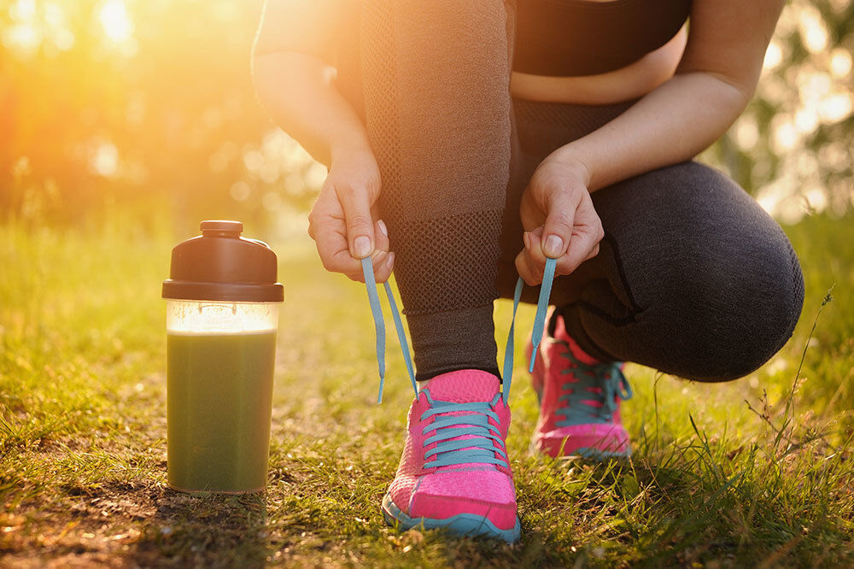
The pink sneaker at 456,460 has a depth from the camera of 688 mm.
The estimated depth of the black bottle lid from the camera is 678 mm.
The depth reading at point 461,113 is 702 mm.
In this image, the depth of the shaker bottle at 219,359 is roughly 696 mm.
